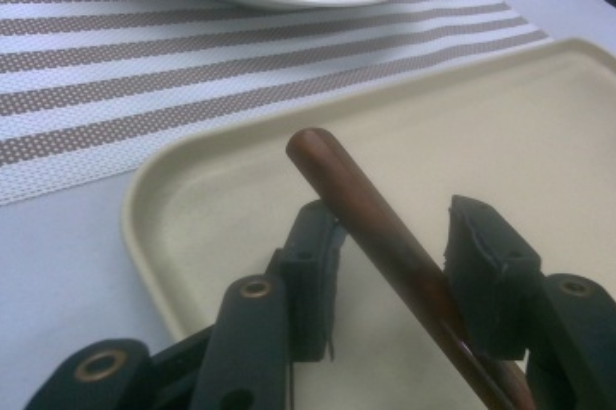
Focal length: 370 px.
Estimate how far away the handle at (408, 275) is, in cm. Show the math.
True size ≈ 1.2 cm
Endpoints: (393, 288), (431, 258)
Size in the image = √((431 - 393)² + (288 - 258)²) = 48 px
Distance = focal length · true size / size in the image = 370 · 1.2 / 48 = 9.2 cm
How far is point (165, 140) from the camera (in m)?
0.141
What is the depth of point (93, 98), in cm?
14.2
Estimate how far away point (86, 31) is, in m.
0.161
